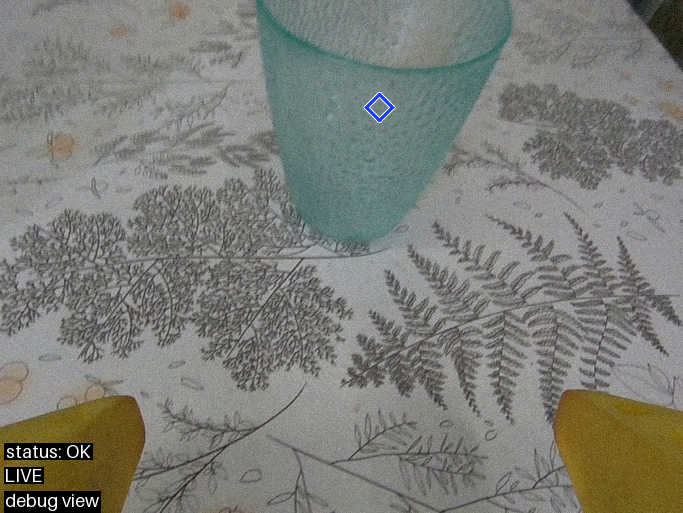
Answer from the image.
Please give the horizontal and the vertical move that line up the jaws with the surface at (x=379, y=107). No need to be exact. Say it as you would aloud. one centimetre to the right; six centimetres up
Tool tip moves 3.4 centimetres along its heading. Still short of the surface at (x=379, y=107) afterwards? yep
